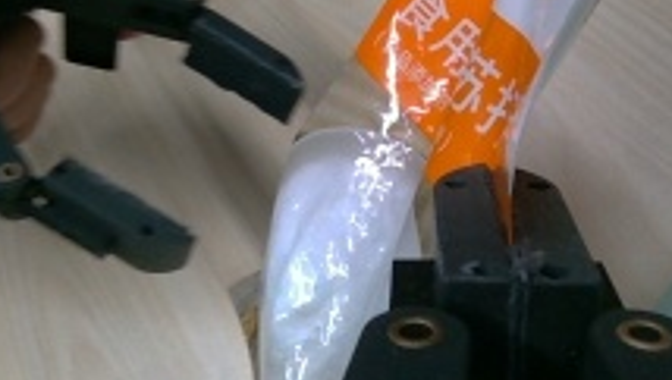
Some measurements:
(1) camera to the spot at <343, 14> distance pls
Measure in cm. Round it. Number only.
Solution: 30
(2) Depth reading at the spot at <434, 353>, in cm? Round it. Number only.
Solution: 7
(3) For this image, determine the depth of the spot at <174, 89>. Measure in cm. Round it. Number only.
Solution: 31
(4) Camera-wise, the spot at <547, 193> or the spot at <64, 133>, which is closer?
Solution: spot at <547, 193>
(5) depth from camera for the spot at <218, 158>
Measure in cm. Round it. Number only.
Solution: 29
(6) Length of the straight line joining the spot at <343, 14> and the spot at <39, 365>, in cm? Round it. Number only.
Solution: 18
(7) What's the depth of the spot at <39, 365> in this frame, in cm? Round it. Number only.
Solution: 27
